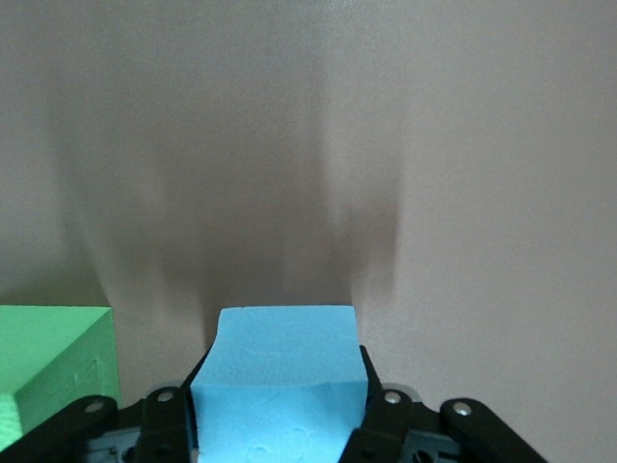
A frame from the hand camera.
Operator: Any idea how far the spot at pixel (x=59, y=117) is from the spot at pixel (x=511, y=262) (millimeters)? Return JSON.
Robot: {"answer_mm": 202}
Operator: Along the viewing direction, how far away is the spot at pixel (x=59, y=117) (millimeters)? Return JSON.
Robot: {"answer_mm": 148}
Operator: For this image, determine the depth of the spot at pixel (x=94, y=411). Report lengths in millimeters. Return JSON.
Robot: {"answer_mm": 105}
